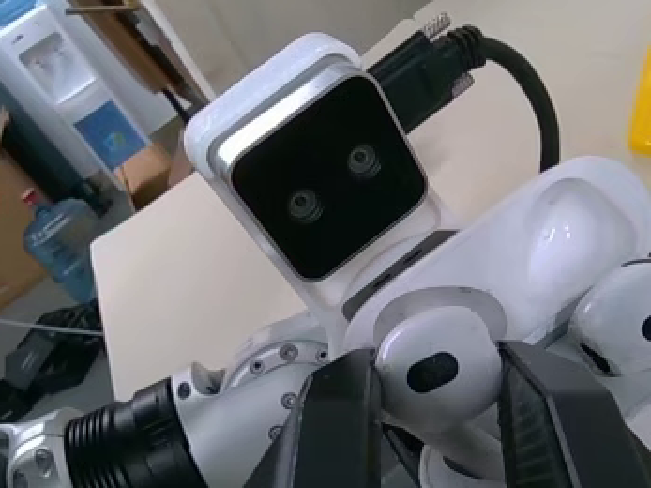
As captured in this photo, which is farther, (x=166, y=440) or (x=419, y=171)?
(x=166, y=440)

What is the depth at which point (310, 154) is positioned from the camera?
166mm

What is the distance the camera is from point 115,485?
0.244 meters

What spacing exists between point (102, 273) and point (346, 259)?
612 millimetres

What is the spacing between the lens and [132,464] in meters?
0.245

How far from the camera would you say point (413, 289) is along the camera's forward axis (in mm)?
122

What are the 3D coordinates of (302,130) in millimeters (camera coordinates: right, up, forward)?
(-4, 24, 164)

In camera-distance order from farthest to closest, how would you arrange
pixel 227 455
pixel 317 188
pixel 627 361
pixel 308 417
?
pixel 227 455, pixel 317 188, pixel 627 361, pixel 308 417

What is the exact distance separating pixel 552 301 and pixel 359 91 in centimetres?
6.8

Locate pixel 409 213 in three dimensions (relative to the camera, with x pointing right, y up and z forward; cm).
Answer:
(2.0, 0.7, 17.5)

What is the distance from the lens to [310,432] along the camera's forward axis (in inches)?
2.86

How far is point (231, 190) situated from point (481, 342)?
0.269 ft

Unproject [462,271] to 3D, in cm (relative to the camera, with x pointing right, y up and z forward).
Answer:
(2.3, -0.5, 12.5)

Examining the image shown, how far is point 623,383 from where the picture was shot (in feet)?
0.410

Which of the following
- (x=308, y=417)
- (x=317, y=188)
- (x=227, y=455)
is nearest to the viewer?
(x=308, y=417)

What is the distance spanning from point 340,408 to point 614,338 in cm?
6.6

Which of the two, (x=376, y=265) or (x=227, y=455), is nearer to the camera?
(x=376, y=265)

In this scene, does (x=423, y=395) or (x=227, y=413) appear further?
(x=227, y=413)

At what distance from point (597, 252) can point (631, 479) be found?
0.216ft

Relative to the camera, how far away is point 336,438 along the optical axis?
2.81 inches

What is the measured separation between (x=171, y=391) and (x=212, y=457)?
30 mm

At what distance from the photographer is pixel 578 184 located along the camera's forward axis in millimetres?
124

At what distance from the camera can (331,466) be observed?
0.068m
